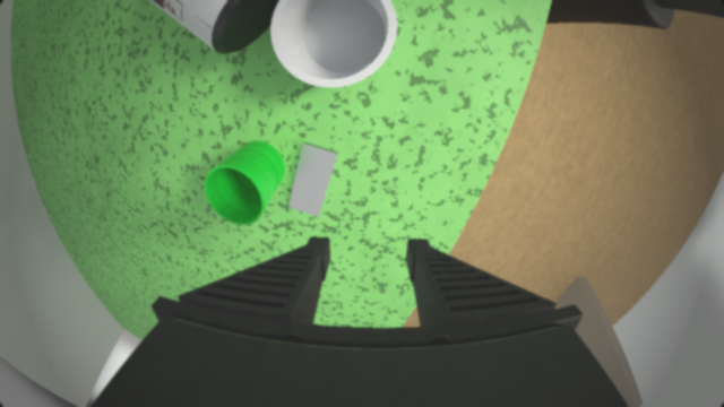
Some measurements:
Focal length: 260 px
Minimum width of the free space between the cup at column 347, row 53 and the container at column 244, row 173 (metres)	0.08m
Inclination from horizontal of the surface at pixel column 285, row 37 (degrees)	89 deg
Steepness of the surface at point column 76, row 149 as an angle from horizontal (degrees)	0 deg
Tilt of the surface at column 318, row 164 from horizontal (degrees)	0 deg
